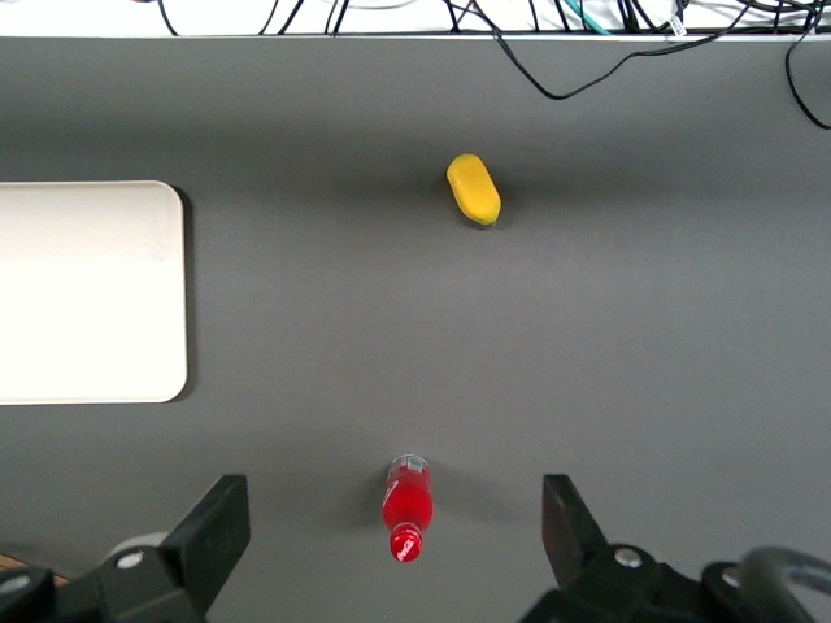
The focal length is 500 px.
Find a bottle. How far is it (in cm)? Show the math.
Position in the image: (408, 499)
Edge pixels: (382, 508), (431, 508)
Size in pixels = 431 - 382 = 49 px
Real size: about 4.9 cm
Distance = focal length * real size / size in pixels = 500 * 4.9 / 49 = 50.0 cm
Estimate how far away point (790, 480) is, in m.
0.625
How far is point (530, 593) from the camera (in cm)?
62.1
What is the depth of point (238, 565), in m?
0.613
